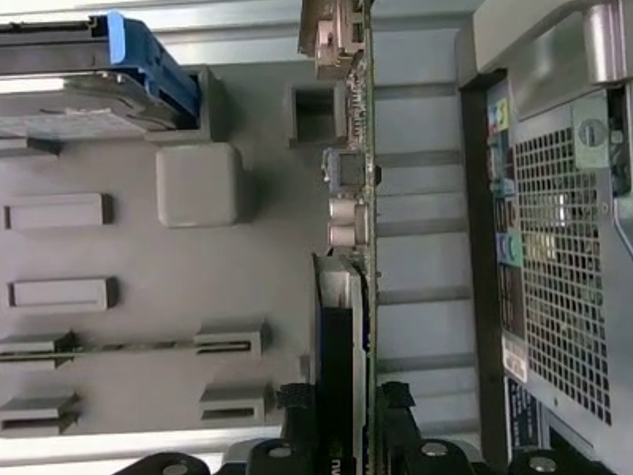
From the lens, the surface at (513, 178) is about 31 centimeters away.
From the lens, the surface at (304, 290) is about 36 centimeters away.
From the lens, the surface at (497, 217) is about 34 centimeters away.
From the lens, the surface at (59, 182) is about 35 centimeters away.
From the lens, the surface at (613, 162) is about 21 centimeters away.
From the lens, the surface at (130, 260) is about 36 centimeters away.
